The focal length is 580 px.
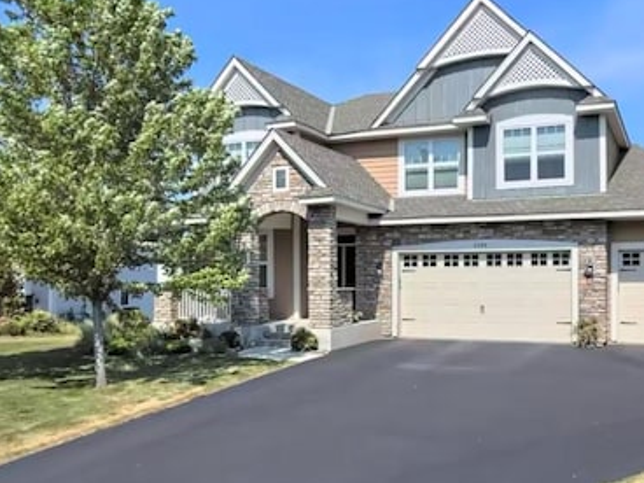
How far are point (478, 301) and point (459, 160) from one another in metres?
4.49

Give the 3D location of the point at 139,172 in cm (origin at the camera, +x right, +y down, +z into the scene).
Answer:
(-330, -127, 1155)

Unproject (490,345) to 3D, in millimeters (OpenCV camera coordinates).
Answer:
(4635, 2850, 15401)

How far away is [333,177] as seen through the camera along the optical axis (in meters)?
16.6

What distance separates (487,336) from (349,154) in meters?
7.70

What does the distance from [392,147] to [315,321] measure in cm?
675

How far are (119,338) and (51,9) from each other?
7.15 m

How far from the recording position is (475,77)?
59.7ft

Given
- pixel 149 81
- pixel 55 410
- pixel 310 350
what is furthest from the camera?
pixel 310 350

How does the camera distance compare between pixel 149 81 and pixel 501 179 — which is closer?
pixel 149 81

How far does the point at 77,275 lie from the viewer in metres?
11.5

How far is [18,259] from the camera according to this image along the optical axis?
1106cm

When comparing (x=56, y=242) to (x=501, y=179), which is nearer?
(x=56, y=242)

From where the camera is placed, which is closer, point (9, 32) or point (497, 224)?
point (9, 32)

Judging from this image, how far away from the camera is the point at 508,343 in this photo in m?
15.6

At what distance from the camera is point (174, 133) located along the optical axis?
1181 centimetres

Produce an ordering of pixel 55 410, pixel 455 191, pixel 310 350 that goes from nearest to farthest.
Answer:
pixel 55 410 < pixel 310 350 < pixel 455 191

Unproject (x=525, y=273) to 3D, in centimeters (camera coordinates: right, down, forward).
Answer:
(584, 92, 1598)

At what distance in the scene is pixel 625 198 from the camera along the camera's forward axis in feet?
48.4

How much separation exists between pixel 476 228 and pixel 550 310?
10.3 ft

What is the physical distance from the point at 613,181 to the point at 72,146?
1358cm

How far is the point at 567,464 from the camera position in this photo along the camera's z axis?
637 cm

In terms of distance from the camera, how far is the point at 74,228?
34.7 feet
